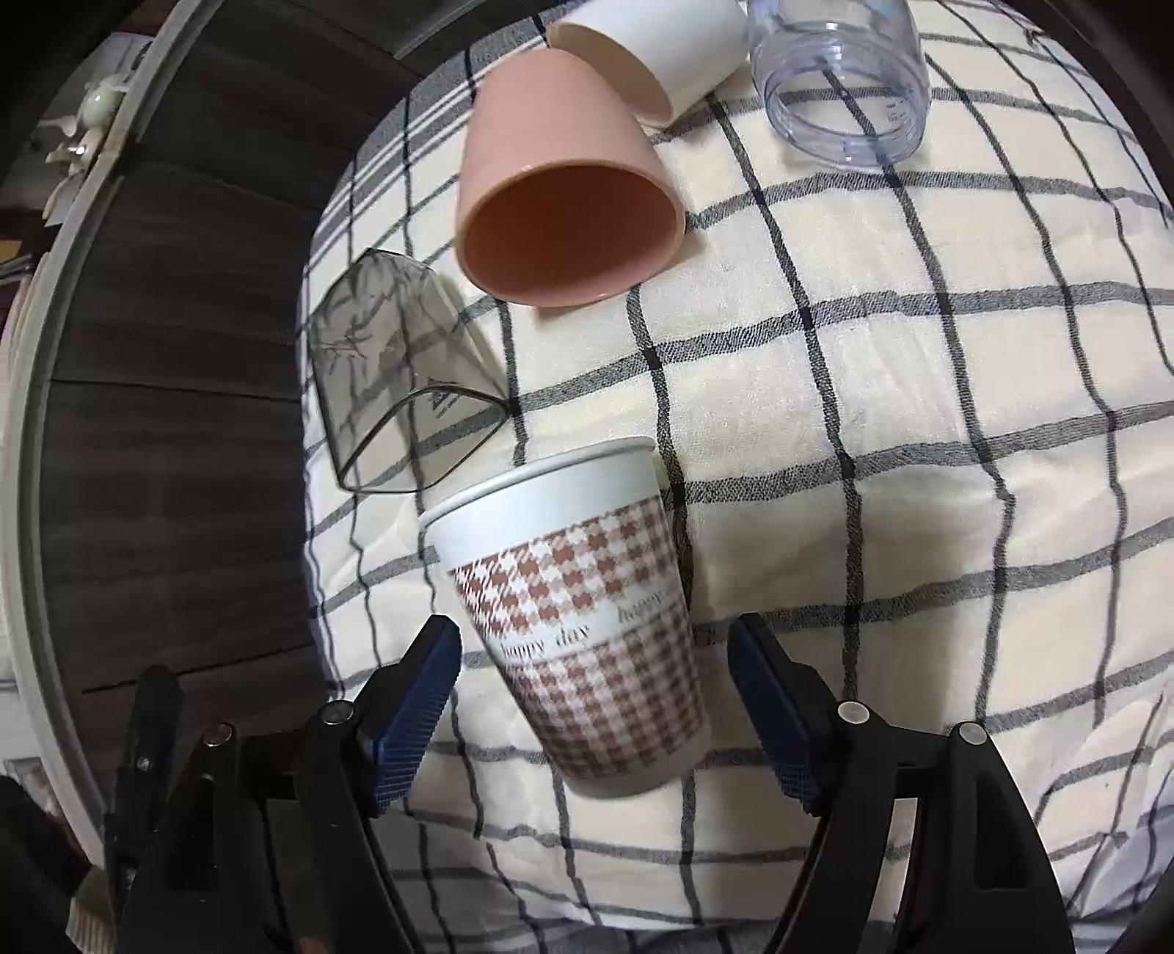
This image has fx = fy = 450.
Query: Is the small white cup at (556, 555) too wide to fit between gripper fingers that open to 100 mm? (Y/N)
Result: N.
Query: Which way across the photo must the cloth at (902, 392) be dragged so that it reaches the small white cup at (556, 555)? Answer right or left.
Result: Left.
Query: Against the small white cup at (556, 555), is the cloth at (902, 392) down or up in the picture?
Result: Up.
Query: Along the horizontal axis of the image, is the cloth at (902, 392) left or right of the pink cup at (569, 207)?
Result: Right.
Query: Which way in the image, up or down, should the robot move the pink cup at (569, 207) to put it at the cloth at (902, 392)?
Result: Down.
